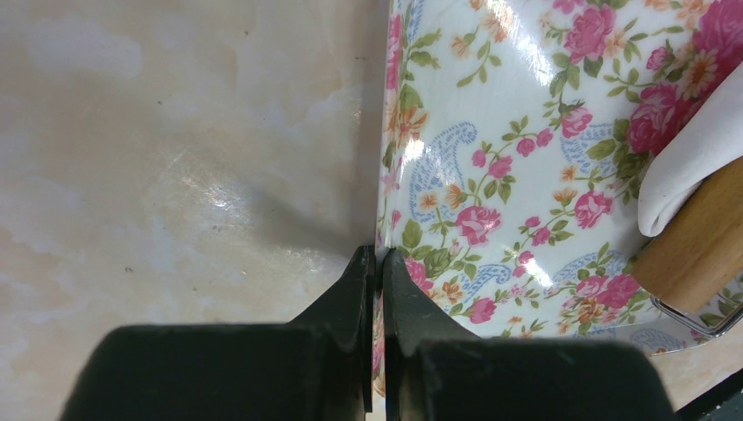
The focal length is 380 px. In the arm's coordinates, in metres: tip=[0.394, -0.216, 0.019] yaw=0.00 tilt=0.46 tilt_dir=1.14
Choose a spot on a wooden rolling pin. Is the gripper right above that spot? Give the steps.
Wooden rolling pin: at (689, 262)
Spot straight below the gripper: (377, 257)
Error right in the image ≈ 0.134 m
Error up in the image ≈ -0.008 m
Image right, in the arm's axes = (cos(yaw), sin(yaw)) = (cos(0.00), sin(0.00)) = (1.000, 0.000)
Image up, in the arm's axes = (-sin(yaw), cos(yaw)) = (0.000, 1.000)
Move = error right * image right + error up * image up = 0.134 * (1.000, 0.000) + (-0.008) * (0.000, 1.000) = (0.134, -0.008) m
Target = tip + move = (0.394, -0.216) + (0.134, -0.008) = (0.528, -0.224) m
Distance to move = sqrt(0.134^2 + (-0.008)^2) = 0.134 m
Lined up (within 0.02 m)? 0.134 >= 0.02, so no
